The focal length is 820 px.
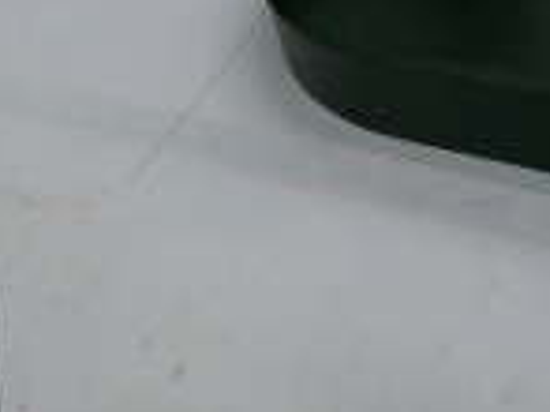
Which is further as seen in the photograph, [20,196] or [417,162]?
[20,196]

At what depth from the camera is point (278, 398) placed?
0.671ft

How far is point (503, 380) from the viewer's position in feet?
0.633

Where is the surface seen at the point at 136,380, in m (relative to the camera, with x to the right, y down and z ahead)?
(-0.038, 0.048, 0.220)

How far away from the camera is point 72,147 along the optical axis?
11.47 inches

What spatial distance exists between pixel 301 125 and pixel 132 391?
0.104 m

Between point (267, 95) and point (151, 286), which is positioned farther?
point (267, 95)

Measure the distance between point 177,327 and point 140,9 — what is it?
0.523 ft

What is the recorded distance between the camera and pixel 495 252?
0.218 metres

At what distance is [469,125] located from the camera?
23.4cm

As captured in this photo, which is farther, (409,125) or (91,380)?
(409,125)

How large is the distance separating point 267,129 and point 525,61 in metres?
0.085

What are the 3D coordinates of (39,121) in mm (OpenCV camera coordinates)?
(-86, -30, 306)

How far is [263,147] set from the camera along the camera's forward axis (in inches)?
10.54

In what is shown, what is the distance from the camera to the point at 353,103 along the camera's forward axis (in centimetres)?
25.6

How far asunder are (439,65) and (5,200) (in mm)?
153

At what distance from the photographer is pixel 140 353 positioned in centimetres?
22.5

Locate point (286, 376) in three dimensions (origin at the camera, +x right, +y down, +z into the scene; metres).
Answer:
(0.003, 0.044, 0.209)

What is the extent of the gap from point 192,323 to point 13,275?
0.068 m

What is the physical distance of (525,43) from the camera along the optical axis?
267mm

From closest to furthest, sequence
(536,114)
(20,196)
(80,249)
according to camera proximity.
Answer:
(536,114)
(80,249)
(20,196)

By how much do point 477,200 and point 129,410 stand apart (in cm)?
11.3

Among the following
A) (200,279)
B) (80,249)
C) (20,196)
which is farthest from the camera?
(20,196)
